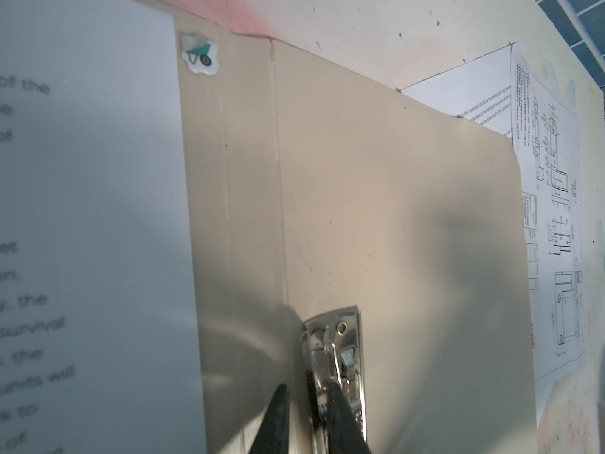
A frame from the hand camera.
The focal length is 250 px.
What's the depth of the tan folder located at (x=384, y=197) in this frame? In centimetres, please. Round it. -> 13 cm.
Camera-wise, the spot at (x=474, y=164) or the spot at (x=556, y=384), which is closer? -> The spot at (x=474, y=164).
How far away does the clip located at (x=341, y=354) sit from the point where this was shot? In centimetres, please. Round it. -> 11 cm.
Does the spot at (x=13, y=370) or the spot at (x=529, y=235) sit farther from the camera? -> The spot at (x=529, y=235).
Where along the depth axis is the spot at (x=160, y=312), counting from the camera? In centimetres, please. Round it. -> 8 cm.
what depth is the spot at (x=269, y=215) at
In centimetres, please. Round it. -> 10 cm.
